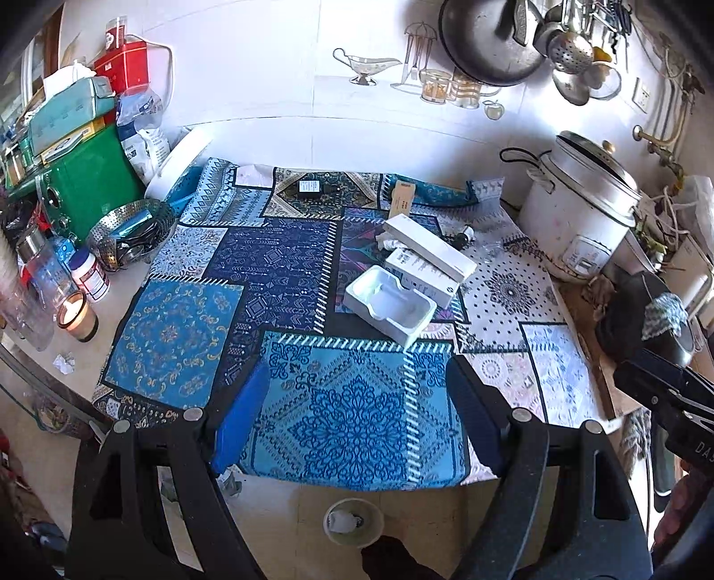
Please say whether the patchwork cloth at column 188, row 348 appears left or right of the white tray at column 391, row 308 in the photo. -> left
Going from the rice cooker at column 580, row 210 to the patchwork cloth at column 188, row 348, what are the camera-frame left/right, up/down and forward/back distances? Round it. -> left: 24 in, down: 8 in and back: 2 in
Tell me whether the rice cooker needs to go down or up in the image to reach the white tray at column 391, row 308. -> down
